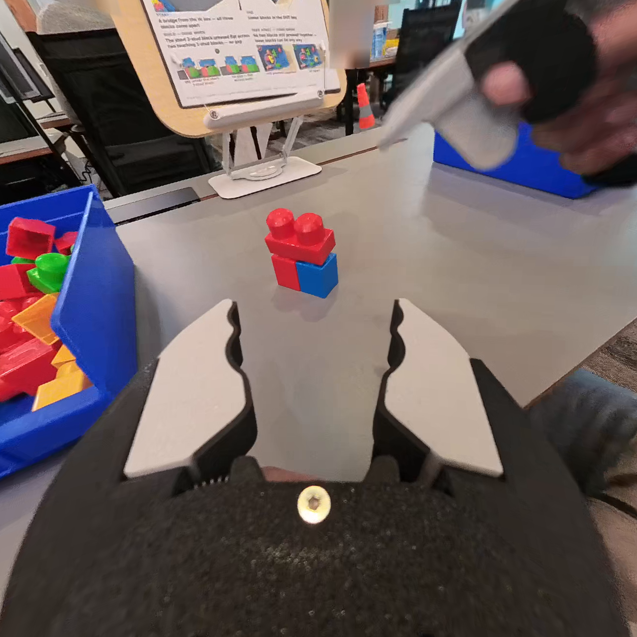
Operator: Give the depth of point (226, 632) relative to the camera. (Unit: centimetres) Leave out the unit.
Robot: 3.6
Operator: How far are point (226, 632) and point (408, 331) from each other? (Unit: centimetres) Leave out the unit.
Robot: 8.8
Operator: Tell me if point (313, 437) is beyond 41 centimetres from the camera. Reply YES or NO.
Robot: NO
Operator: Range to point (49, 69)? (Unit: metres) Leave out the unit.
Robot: 1.088
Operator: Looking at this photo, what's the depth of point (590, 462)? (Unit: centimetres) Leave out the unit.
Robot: 28.5
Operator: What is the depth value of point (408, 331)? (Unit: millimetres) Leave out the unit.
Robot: 100
